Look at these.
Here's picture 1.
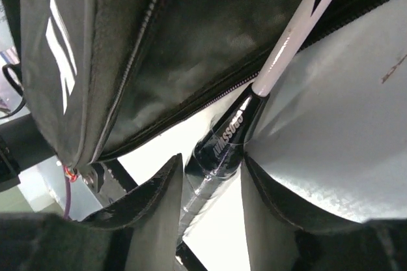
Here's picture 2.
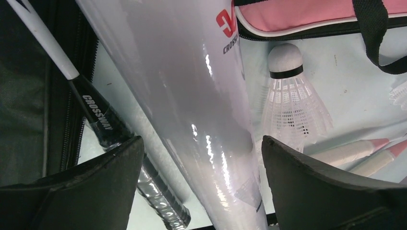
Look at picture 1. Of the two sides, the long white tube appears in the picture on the right.
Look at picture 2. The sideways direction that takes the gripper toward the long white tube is left.
